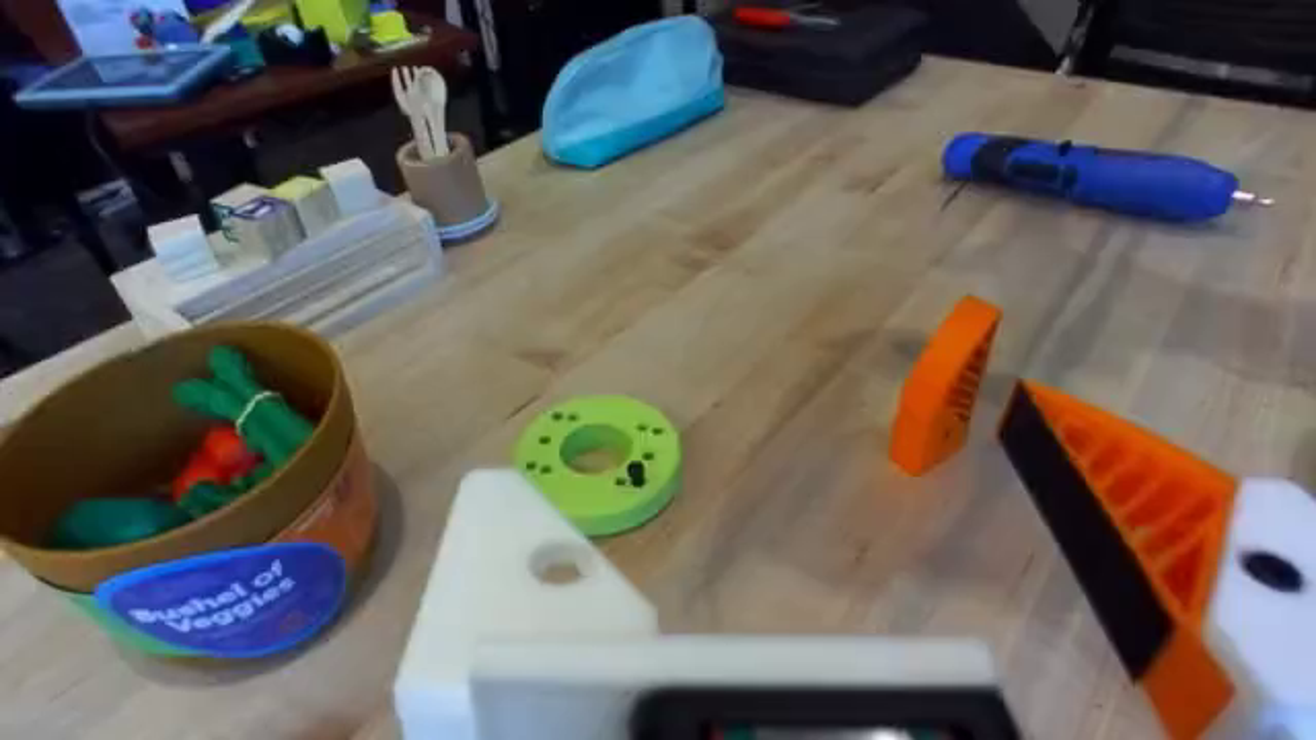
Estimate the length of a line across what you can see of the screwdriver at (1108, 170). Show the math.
Actual size ≈ 4.1 cm
Edge pixels: (1103, 205), (1112, 151)
Apparent size = √((1112 - 1103)² + (205 - 151)²) = 55 px
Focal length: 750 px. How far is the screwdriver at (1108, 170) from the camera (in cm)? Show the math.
Distance from the camera = focal length · actual size / apparent size = 750 · 4.1 / 55 = 55.9 cm
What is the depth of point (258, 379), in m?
0.37
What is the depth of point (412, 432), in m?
0.44
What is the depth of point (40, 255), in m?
2.61
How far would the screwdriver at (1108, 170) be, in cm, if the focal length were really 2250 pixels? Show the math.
Distance from the camera = focal length · actual size / apparent size = 2250 · 4.1 / 55 = 167.7 cm
